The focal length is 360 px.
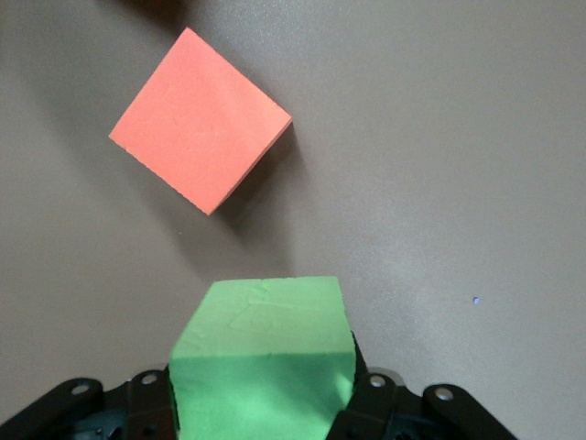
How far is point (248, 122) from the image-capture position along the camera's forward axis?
16.2 centimetres

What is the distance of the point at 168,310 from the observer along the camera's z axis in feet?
0.822

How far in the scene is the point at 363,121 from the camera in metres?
0.219

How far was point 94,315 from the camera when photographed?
0.252 metres

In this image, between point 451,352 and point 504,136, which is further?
point 451,352

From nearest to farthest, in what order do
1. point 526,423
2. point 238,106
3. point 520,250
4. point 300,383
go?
point 300,383 < point 238,106 < point 520,250 < point 526,423

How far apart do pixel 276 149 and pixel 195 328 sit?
131 millimetres

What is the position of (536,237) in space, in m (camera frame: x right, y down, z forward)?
(0.162, 0.009, 0.237)

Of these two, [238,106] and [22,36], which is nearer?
[238,106]

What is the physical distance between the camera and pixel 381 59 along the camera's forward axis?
0.690ft

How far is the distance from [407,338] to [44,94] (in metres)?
0.288

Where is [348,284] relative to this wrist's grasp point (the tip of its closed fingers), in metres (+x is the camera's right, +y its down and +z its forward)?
(0.047, -0.020, 0.082)

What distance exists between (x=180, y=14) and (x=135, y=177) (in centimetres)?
10.1

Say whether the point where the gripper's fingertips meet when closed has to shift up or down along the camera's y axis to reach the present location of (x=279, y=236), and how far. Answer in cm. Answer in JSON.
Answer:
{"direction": "up", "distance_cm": 5.3}

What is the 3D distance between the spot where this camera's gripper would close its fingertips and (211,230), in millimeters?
103

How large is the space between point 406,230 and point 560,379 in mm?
171

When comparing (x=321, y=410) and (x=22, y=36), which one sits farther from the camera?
(x=22, y=36)

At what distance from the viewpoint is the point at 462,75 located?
21.2 centimetres

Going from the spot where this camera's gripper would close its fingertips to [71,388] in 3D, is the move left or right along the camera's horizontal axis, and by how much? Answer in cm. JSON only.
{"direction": "left", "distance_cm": 5.8}

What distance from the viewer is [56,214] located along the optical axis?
23.3 centimetres

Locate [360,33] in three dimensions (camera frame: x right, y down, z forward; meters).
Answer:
(0.038, -0.112, 0.207)

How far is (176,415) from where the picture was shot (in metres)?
0.107

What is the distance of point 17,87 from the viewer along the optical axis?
214mm

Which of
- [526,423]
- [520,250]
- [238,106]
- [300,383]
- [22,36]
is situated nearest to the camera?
[300,383]

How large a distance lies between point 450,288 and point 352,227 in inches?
3.25

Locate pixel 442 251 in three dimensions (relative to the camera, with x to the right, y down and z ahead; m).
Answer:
(0.100, 0.019, 0.240)

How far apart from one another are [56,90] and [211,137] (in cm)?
12.6
